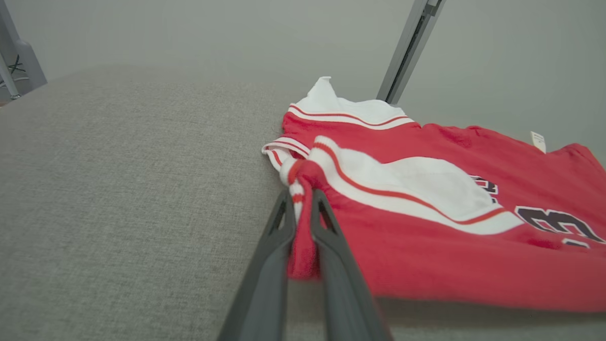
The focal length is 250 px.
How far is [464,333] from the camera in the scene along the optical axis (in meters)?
0.14

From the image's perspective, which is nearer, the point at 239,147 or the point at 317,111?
the point at 239,147

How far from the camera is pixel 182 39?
0.62 m

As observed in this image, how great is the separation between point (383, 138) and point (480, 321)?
7.00 inches

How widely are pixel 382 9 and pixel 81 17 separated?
716 millimetres

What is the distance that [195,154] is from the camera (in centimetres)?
20.5

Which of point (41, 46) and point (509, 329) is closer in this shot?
point (509, 329)

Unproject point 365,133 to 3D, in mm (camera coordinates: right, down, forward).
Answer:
(68, -39, 268)

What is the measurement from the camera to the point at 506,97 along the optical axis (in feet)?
2.27

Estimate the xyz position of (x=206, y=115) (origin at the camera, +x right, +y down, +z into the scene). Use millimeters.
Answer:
(-97, -55, 254)

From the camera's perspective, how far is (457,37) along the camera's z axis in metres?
0.60

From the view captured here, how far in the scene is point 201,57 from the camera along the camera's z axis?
65.1 centimetres

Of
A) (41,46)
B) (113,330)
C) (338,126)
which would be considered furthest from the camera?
(41,46)

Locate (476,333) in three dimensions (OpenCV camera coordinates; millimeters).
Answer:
(102, 96, 136)

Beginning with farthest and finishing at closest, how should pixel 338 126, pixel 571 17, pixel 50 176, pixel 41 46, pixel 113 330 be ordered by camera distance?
pixel 41 46 → pixel 571 17 → pixel 338 126 → pixel 50 176 → pixel 113 330

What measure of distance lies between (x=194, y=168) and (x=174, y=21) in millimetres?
583

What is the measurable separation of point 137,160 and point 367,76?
61.9 centimetres

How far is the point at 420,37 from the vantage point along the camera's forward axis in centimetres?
61.3

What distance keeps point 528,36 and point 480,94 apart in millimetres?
165

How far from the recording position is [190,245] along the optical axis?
0.15m

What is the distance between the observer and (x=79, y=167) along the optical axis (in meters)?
0.18

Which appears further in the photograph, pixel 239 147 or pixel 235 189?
pixel 239 147

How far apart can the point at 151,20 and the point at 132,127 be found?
0.54 metres
